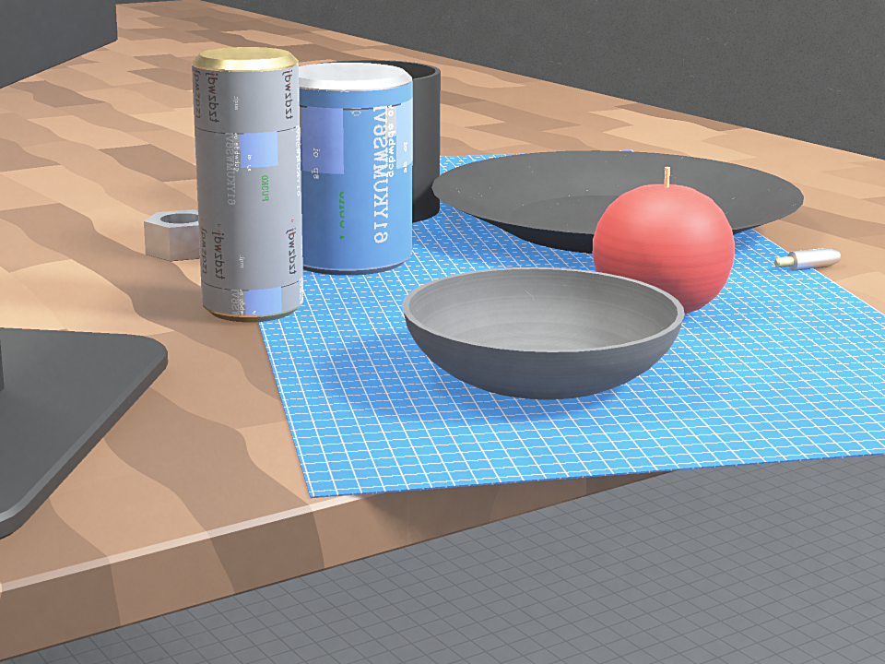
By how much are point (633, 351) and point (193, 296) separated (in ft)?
0.929

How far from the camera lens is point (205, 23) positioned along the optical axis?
1.930 metres

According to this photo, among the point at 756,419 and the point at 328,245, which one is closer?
the point at 756,419

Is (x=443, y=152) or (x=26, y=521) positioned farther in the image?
(x=443, y=152)

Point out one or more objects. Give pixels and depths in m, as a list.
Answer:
- plug (808, 259): 0.901 m
- can (355, 167): 0.866 m

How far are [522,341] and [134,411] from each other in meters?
0.192

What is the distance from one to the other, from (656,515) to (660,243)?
67.69 inches

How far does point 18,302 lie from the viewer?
0.838 m

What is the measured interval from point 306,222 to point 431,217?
0.152 meters

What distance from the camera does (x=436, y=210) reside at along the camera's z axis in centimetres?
102.4

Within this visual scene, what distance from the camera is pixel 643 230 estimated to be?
786 millimetres

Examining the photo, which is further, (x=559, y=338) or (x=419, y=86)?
(x=419, y=86)

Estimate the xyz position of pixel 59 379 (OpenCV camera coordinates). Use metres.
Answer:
(-0.170, 0.021, 0.698)

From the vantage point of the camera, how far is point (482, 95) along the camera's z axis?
1.458m

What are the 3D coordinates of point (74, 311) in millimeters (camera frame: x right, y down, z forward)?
(-193, -11, 825)

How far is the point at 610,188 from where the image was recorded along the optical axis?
1.069 metres

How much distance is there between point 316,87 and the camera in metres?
0.856

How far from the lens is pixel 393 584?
2231 millimetres
